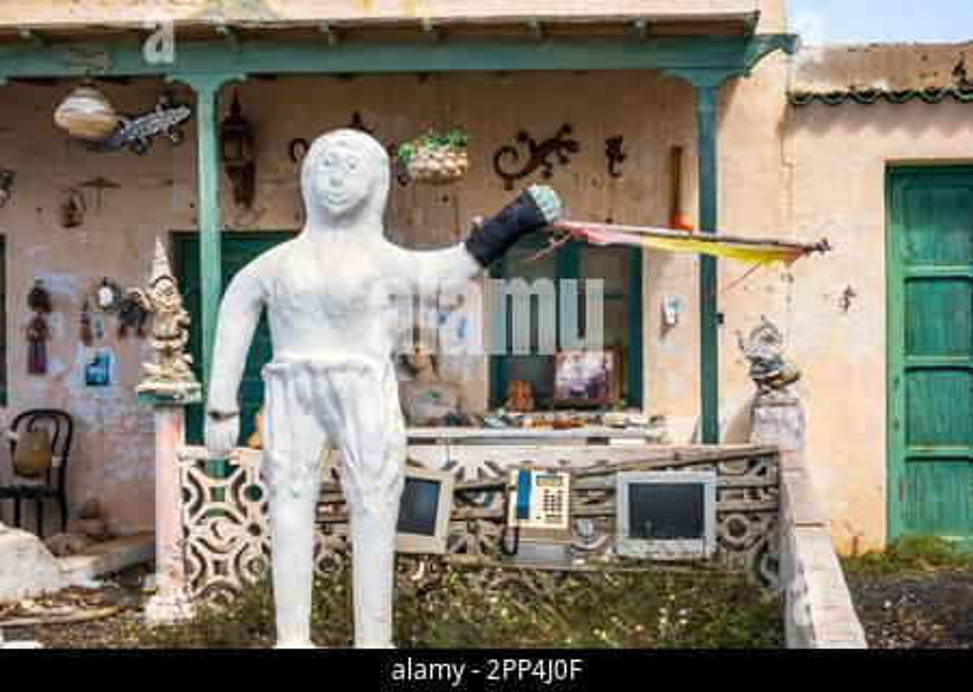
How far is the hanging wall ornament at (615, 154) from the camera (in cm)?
978.9
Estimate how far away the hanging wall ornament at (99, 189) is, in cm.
1024.2
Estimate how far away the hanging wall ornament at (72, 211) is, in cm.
1022.7
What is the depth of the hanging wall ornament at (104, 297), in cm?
1021.9
